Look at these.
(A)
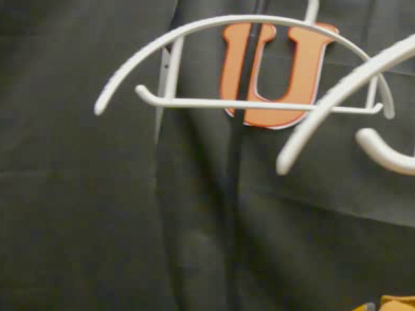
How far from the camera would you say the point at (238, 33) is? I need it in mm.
808 millimeters
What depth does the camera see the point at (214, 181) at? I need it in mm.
889 millimeters
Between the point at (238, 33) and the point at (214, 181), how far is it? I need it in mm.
425 millimeters
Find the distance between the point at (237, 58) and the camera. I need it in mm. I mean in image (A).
806 millimeters
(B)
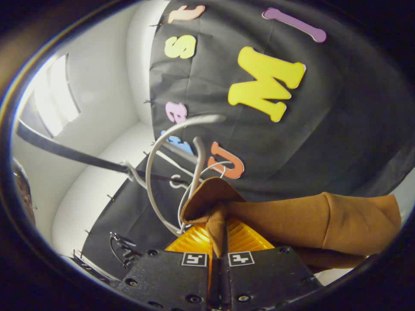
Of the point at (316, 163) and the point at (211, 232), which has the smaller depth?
The point at (211, 232)
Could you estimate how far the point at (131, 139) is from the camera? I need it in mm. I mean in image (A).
890 millimeters
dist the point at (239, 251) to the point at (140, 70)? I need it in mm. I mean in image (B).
2322 millimeters
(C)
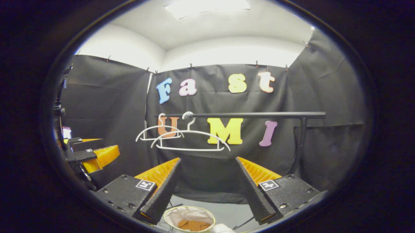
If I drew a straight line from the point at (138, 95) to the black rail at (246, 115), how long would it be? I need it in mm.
1337 millimeters
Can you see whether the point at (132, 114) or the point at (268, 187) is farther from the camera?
The point at (132, 114)
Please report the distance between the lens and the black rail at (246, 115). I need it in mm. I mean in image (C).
281 millimeters
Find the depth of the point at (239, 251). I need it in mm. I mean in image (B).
73 millimeters
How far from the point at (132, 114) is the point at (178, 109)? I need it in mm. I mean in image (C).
589 millimeters
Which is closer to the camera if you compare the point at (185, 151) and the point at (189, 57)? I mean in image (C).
The point at (185, 151)
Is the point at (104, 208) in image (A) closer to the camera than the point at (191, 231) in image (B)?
No
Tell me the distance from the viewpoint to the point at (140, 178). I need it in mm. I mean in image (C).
82 millimeters
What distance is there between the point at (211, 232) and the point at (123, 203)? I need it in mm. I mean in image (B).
1754 millimeters
